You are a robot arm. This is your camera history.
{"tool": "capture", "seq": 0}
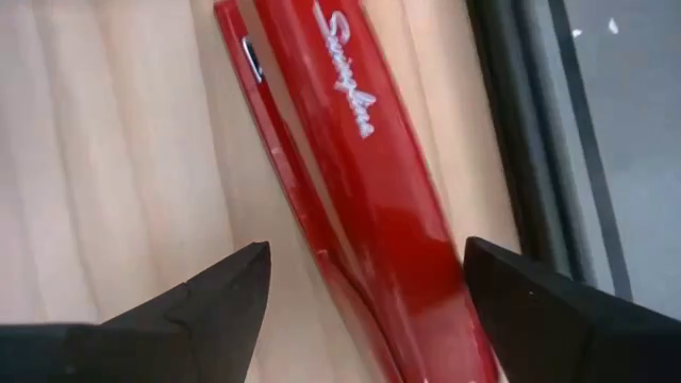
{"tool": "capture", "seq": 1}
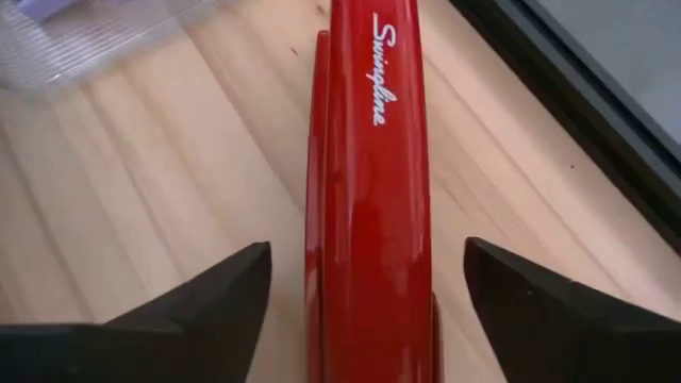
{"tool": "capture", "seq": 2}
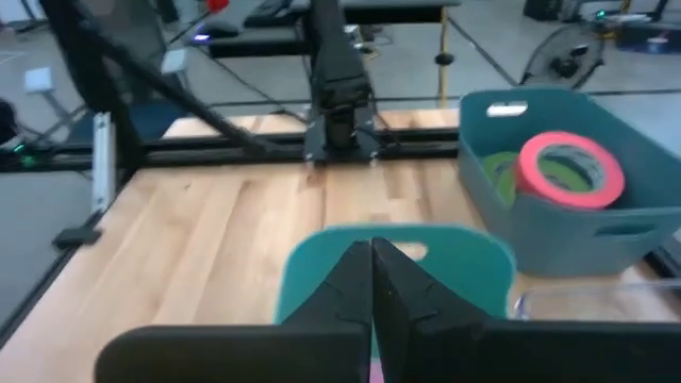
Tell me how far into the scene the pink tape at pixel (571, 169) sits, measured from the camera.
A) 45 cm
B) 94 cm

A) 45 cm

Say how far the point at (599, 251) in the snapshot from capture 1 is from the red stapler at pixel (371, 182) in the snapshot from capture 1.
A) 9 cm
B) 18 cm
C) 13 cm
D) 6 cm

C) 13 cm

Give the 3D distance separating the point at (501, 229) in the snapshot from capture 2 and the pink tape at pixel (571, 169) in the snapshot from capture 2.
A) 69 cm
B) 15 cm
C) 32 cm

B) 15 cm

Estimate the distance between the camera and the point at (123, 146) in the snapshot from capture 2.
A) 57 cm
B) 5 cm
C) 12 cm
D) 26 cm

A) 57 cm

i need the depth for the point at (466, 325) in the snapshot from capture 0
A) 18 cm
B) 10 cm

B) 10 cm

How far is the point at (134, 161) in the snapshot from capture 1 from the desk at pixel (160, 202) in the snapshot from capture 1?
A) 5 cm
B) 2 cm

B) 2 cm

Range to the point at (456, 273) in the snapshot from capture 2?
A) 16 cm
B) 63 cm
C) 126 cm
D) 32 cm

D) 32 cm

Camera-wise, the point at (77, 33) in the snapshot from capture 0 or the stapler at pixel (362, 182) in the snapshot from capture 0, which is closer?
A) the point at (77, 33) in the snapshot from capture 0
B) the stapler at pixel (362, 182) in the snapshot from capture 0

B) the stapler at pixel (362, 182) in the snapshot from capture 0

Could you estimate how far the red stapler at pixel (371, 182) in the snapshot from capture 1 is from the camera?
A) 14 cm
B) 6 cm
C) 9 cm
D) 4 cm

C) 9 cm

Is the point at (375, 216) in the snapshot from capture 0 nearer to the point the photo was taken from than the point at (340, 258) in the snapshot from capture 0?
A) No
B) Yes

B) Yes

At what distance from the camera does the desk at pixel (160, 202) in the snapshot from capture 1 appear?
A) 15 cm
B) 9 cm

A) 15 cm

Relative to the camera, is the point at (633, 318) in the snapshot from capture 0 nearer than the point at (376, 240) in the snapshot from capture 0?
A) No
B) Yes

B) Yes

